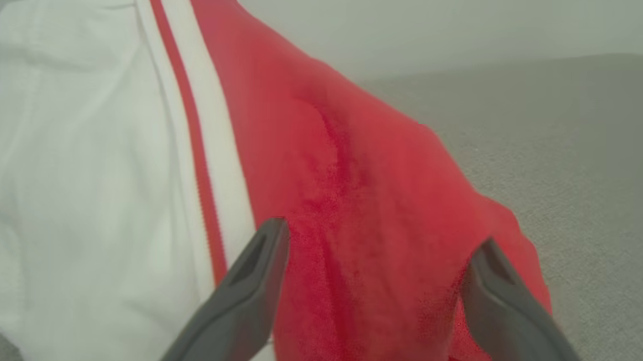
Looking at the surface at (x=496, y=25) and the surface at (x=437, y=87), what sits nearer the lens is the surface at (x=437, y=87).
Looking at the surface at (x=601, y=310) and the surface at (x=492, y=155), what sits nearer the lens is the surface at (x=601, y=310).
The camera sees the surface at (x=636, y=234) at a depth of 247 millimetres.
The surface at (x=575, y=38) is at a depth of 709 millimetres.
The segment joining the surface at (x=496, y=25) and the surface at (x=636, y=234) has a length of 566 millimetres.
The distance separating the surface at (x=492, y=155) and the surface at (x=586, y=28) is roughly 590 millimetres.
Seen from the camera, the surface at (x=586, y=28) lies at a depth of 705 millimetres.
The straight-line distance between the surface at (x=437, y=87) and the surface at (x=601, y=310) is 250 millimetres.
